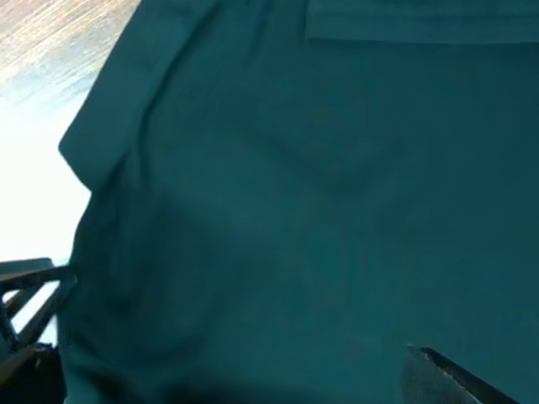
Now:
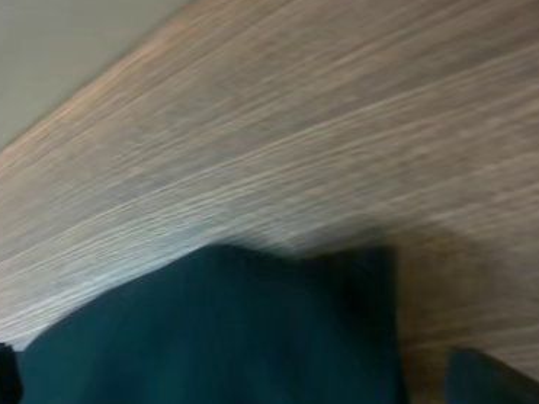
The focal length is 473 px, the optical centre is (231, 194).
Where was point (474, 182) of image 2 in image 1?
out of view
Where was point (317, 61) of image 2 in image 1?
out of view
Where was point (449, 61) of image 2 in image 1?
out of view
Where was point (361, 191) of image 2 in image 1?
out of view
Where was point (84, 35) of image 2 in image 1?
out of view
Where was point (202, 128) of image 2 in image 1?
out of view
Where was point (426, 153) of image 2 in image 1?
out of view
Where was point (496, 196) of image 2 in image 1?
out of view
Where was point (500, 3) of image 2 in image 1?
out of view
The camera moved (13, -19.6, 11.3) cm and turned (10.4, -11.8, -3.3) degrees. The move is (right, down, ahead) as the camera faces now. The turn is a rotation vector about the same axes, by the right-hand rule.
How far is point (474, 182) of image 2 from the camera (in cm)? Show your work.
In image 1: out of view, so can't triangulate
Depth: about 16.8 cm
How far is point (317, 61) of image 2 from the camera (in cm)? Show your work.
In image 1: out of view, so can't triangulate
Depth: about 21.8 cm
